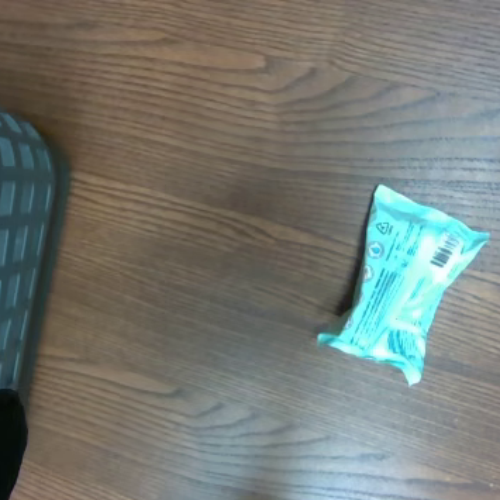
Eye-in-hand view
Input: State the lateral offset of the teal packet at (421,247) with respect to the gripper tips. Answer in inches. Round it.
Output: right by 5
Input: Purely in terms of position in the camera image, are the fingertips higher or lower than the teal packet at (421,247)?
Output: lower
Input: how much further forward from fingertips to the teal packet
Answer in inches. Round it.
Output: 9
